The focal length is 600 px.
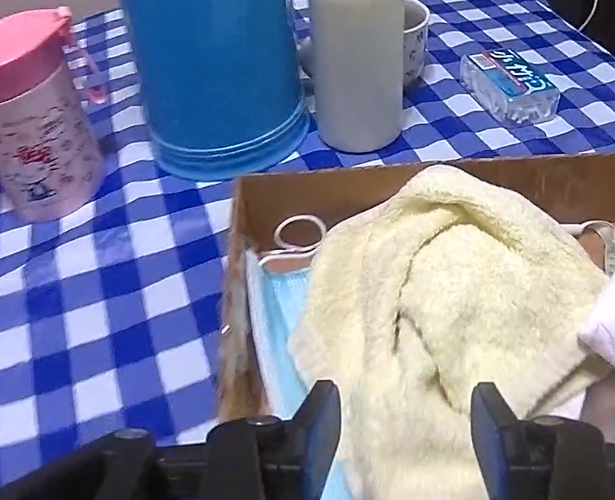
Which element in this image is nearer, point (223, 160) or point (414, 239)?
point (414, 239)

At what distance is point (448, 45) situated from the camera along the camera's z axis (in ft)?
1.852

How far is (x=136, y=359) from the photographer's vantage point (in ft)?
1.116

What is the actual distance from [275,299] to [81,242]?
158mm

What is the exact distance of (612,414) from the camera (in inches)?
9.97

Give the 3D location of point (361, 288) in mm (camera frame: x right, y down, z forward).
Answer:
(28, 20, 306)

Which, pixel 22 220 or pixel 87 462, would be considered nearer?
pixel 87 462

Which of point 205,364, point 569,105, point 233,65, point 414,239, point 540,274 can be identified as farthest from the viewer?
point 569,105

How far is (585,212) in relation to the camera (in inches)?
14.48

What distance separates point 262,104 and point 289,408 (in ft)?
0.750

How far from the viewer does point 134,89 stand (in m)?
0.553

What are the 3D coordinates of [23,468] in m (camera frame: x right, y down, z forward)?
(-0.165, 0.120, 0.295)

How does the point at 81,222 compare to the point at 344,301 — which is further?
the point at 81,222

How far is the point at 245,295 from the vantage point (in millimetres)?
316

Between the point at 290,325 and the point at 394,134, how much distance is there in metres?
0.196

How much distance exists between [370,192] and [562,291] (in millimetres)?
130

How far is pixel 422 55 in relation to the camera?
48.5 centimetres

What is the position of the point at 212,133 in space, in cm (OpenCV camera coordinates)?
(-7.0, -8.4, 42.5)

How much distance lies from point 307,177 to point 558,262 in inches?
5.84

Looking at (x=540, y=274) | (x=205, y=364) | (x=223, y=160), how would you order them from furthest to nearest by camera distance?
1. (x=223, y=160)
2. (x=205, y=364)
3. (x=540, y=274)

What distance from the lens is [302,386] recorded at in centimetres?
30.4

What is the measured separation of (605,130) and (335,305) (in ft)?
1.004

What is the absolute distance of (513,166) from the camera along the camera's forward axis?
13.34 inches
